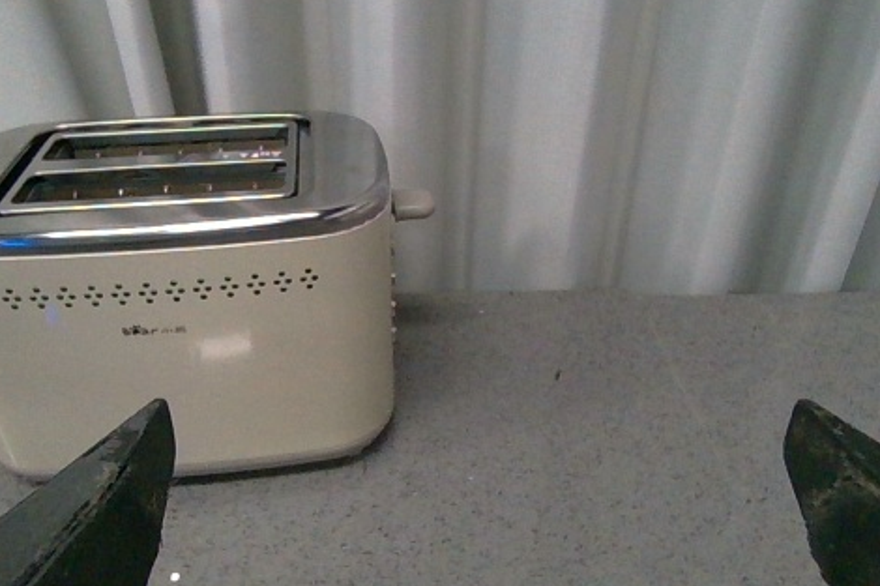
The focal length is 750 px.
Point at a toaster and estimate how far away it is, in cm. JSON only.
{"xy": [158, 319], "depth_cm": 37.7}
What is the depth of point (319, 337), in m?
0.398
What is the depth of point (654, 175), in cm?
61.6
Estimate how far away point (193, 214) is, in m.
0.364
